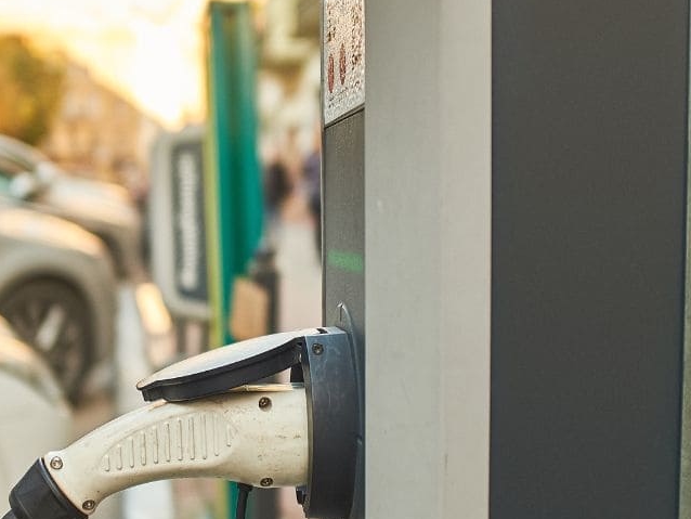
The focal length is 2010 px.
How far does the charging connector plug at <171, 451> lie from the point of view of this shot, in cm? No need to be exact. Answer: Looks like 110 cm.
